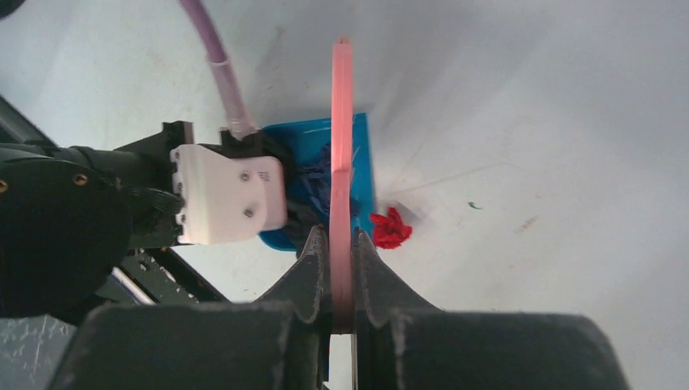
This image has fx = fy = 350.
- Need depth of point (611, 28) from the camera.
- The distance between the lens and point (611, 28) is 25.7 cm.
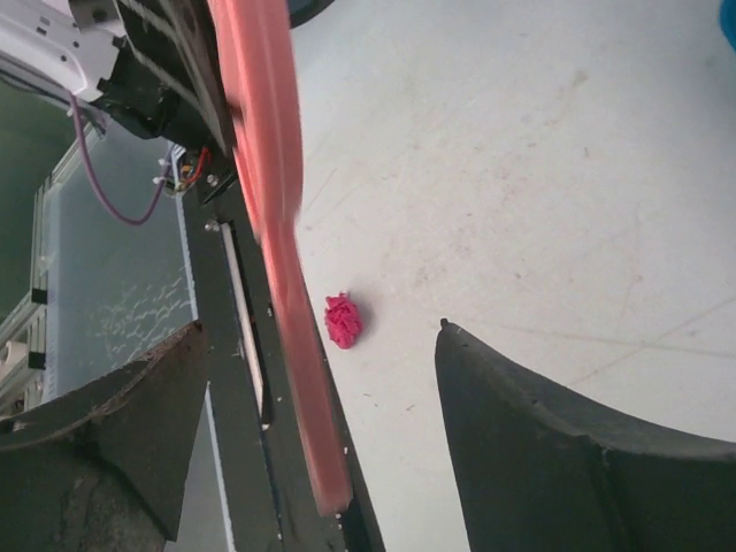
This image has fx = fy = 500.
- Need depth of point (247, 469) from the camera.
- The distance between the lens and point (247, 469) is 42.9 cm.
